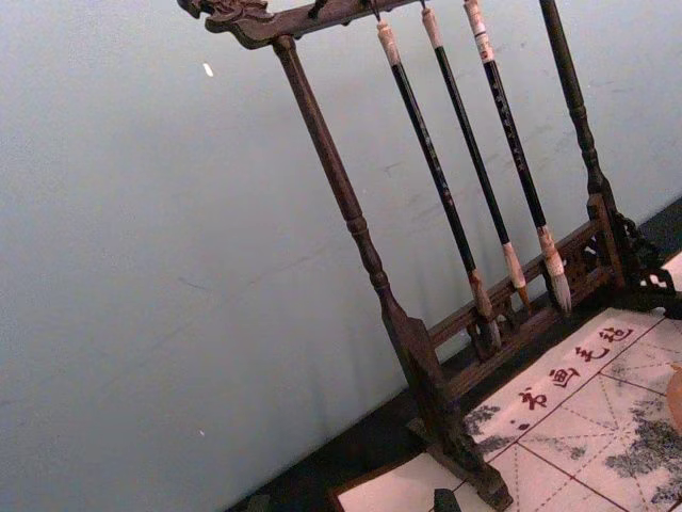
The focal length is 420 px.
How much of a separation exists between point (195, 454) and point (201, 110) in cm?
30.9

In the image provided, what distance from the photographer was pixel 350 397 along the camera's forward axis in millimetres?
431

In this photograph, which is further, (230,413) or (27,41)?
(230,413)

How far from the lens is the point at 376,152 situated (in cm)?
39.3

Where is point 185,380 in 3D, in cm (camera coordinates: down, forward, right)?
(11.7, 37.4, -14.0)

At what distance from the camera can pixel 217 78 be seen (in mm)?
338

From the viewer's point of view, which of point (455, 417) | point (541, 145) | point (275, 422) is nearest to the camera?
point (455, 417)

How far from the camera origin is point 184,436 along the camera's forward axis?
38.3 cm

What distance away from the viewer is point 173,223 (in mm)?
347

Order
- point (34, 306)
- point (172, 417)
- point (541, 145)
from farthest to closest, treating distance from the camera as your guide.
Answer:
point (541, 145) > point (172, 417) > point (34, 306)

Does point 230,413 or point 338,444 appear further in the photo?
point 230,413

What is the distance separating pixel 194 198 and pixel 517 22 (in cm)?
35.6

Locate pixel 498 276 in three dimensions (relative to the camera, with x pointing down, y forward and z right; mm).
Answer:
(30, 465, 172)

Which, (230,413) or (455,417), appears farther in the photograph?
(230,413)

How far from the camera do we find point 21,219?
31.2 centimetres

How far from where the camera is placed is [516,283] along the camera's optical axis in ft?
0.961

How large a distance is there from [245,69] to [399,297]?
0.254m

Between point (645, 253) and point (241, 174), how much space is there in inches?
13.68

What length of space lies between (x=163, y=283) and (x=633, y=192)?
0.543 meters

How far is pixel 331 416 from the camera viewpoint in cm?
42.8

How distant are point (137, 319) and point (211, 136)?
0.165 m

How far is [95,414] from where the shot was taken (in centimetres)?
35.4

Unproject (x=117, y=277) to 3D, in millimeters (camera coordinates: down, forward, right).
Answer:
(23, 341, -184)
